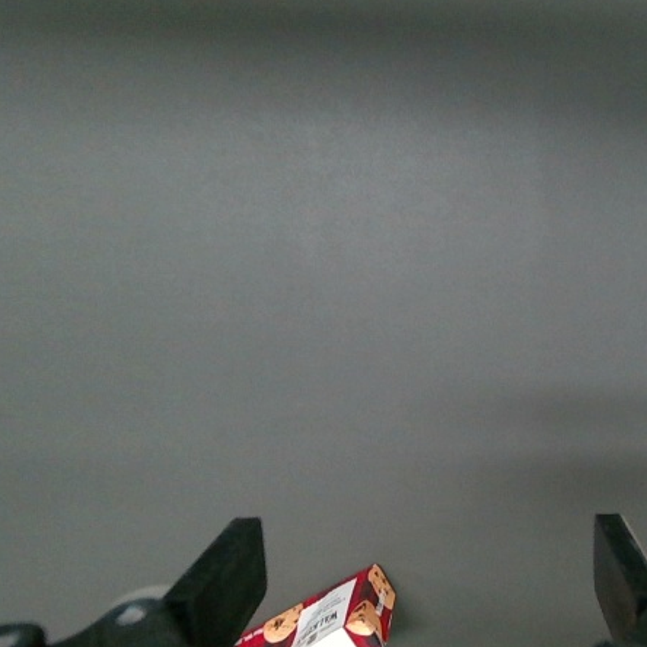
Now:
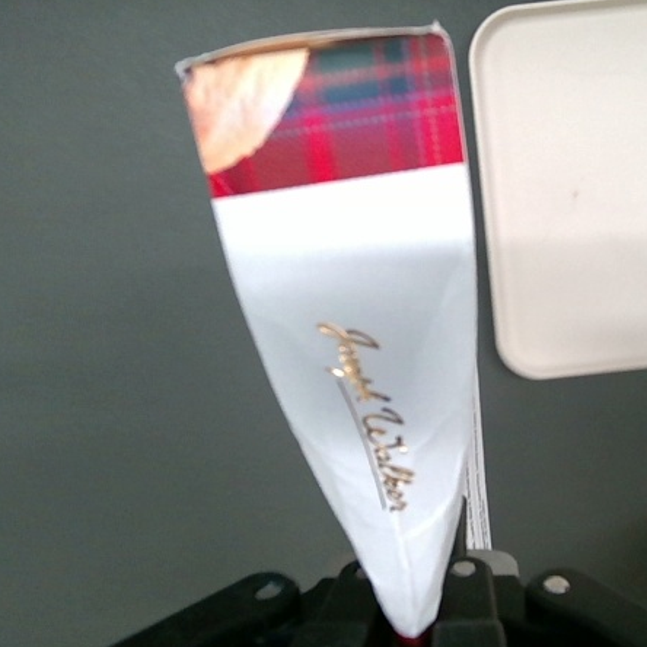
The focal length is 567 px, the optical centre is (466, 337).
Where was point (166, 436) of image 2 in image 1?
[434, 480]
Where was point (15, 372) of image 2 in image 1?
[322, 421]
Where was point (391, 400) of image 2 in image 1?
out of view
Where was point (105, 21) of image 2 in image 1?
[442, 162]
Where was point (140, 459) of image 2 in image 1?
[409, 499]
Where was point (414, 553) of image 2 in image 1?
moved
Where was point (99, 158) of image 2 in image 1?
[419, 259]
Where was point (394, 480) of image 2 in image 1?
moved
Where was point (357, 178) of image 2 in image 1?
out of view
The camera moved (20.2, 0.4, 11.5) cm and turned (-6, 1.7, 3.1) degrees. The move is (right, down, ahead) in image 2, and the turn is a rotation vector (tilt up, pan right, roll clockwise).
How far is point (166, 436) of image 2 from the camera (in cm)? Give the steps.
Same point in image 1: (434, 480)
Lens distortion: small
Corrected for the turn = (434, 480) rotated by (6, -1.7, -3.1) degrees = (424, 420)
Shift in x = 424 - 166 = 258 px
Pixels from centre = 424 - 466 = -42 px
Depth = (focal length × move right - pixels from centre × move ahead) / shift = (567 × 20.2 - (-42) × 11.5) / 258 = (11453.4 - (-483)) / 258 = 11936.4 / 258 = 46.3 cm
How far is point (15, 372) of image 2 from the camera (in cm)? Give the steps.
Same point in image 1: (322, 421)
Lens distortion: small
Corrected for the turn = (322, 421) rotated by (6, -1.7, -3.1) degrees = (309, 370)
Shift in x = 309 - 15 = 294 px
Pixels from centre = 309 - 466 = -157 px
Depth = (focal length × move right - pixels from centre × move ahead) / shift = (567 × 20.2 - (-157) × 11.5) / 294 = (11453.4 - (-1805.5)) / 294 = 13258.9 / 294 = 45.1 cm
